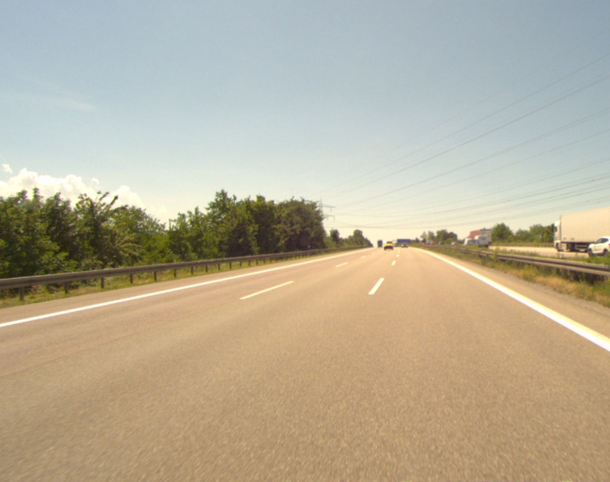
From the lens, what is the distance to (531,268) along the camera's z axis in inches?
710

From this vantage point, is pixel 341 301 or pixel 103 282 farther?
pixel 103 282

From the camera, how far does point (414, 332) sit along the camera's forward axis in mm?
8289

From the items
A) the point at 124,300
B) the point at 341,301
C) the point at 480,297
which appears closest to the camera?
the point at 480,297

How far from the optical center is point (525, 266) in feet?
65.7

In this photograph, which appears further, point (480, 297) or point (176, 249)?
point (176, 249)

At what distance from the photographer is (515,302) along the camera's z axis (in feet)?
35.5

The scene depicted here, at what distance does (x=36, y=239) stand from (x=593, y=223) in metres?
39.9

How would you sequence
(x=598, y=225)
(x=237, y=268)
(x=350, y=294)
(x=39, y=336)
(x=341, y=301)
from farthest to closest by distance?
(x=598, y=225) → (x=237, y=268) → (x=350, y=294) → (x=341, y=301) → (x=39, y=336)

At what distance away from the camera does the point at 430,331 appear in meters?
8.17

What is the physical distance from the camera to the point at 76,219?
1009 inches

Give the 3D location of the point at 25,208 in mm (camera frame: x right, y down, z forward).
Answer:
(-11266, -1351, 23205)

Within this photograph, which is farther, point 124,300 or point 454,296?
point 124,300

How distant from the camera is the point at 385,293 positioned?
578 inches

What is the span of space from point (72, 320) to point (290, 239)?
5198cm

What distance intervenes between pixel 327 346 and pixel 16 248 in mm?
19342

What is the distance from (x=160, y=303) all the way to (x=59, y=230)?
11385 mm

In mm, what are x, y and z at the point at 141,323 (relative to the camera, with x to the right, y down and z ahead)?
(-3460, 1864, 11735)

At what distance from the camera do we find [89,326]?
11811 mm

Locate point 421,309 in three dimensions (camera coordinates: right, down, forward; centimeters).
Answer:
(278, 161, 1066)

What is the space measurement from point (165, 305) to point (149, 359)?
715 centimetres

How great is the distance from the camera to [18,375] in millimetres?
7571

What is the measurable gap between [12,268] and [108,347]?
14978 millimetres
